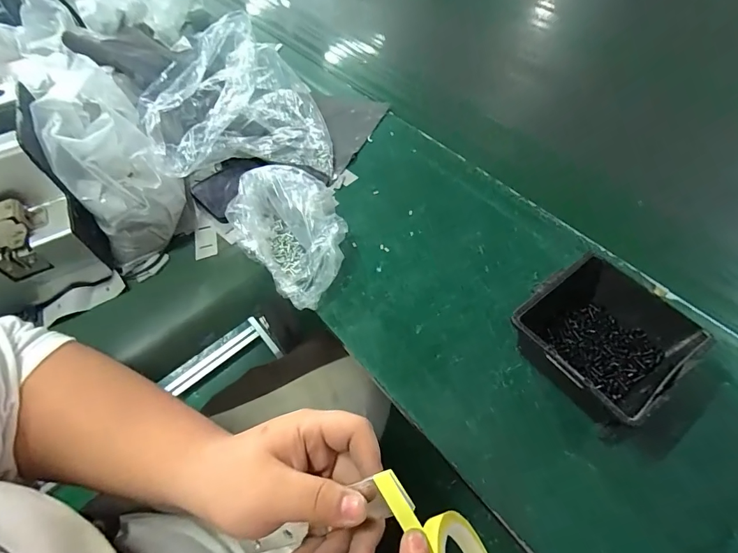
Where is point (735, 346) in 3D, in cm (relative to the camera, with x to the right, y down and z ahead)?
(34.0, 6.5, 37.6)

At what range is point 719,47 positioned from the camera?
908mm

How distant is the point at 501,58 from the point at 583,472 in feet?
4.17

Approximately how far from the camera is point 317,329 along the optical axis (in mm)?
639

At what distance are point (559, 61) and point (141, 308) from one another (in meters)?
1.28

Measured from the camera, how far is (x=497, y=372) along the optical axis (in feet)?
1.24

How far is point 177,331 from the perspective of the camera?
1.393ft

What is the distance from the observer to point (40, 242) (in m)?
0.39

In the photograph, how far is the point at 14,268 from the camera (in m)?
0.40

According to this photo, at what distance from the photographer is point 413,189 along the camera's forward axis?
518 millimetres

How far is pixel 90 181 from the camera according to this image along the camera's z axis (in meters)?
0.41

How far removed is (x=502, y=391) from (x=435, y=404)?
6.2cm

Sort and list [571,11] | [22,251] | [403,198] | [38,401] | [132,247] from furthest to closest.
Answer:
1. [571,11]
2. [403,198]
3. [132,247]
4. [22,251]
5. [38,401]

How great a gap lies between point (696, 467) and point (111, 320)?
0.56m

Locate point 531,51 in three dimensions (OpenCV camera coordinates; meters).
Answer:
(0.482, -0.667, 1.202)

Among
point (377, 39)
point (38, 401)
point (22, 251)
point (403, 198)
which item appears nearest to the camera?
point (38, 401)

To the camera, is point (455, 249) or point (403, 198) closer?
point (455, 249)

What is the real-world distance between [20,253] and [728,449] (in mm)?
649

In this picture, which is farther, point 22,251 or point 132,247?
point 132,247

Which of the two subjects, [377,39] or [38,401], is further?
[377,39]

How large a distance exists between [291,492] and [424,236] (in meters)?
0.32

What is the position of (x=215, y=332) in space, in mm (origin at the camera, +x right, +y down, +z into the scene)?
(-163, 60, 432)

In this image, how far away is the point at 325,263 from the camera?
0.43 m
